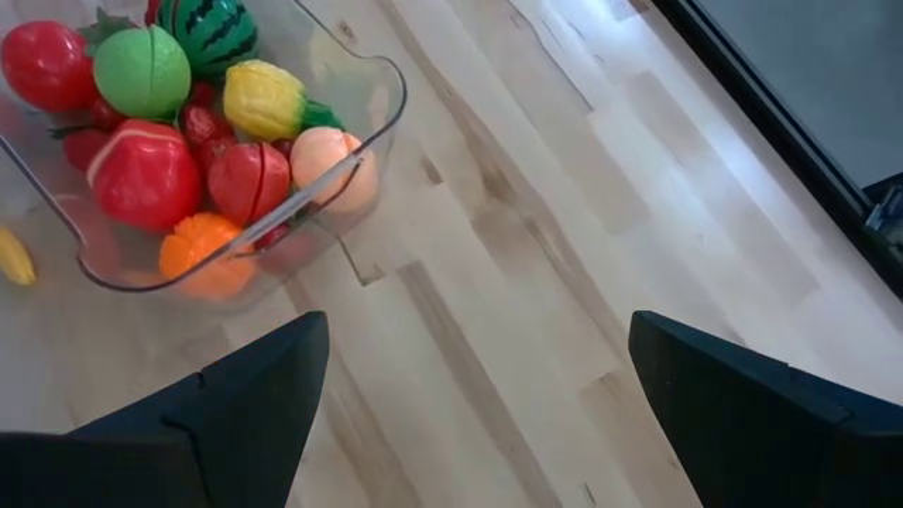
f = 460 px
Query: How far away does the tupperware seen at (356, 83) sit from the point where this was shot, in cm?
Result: 35.7
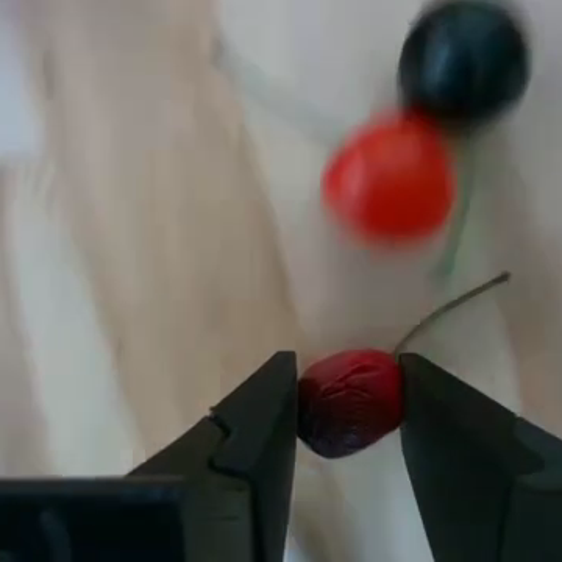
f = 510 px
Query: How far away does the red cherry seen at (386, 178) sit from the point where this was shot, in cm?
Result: 9.4
